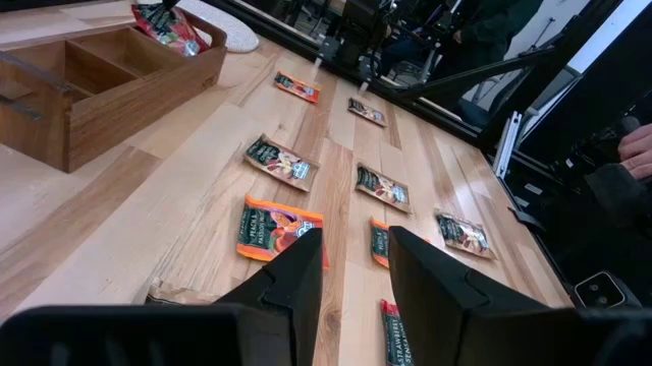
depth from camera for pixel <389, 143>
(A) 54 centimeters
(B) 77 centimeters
A
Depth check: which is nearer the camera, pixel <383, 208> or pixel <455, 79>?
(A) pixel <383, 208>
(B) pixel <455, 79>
A
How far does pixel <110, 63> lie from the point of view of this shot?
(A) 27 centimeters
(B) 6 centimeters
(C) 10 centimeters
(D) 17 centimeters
A
